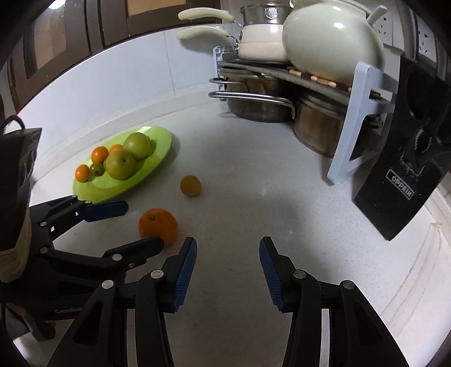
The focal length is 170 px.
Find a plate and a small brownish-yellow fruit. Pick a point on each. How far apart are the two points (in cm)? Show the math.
Plate: pixel (101, 189), depth ≈ 23.9 cm
Small brownish-yellow fruit: pixel (190, 184), depth ≈ 20.9 cm
Gap across the image ≈ 17.0 cm
Depth gap = 23.9 - 20.9 = 3.0 cm
Total distance = sqrt(gap across the image^2 + depth gap^2) = sqrt(17.0^2 + 3.0^2) = 17.3 cm
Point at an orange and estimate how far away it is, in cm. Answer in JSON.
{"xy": [155, 222], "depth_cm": 15.8}
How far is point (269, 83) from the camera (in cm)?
28.1
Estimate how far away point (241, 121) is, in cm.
36.3
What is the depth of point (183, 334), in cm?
11.4
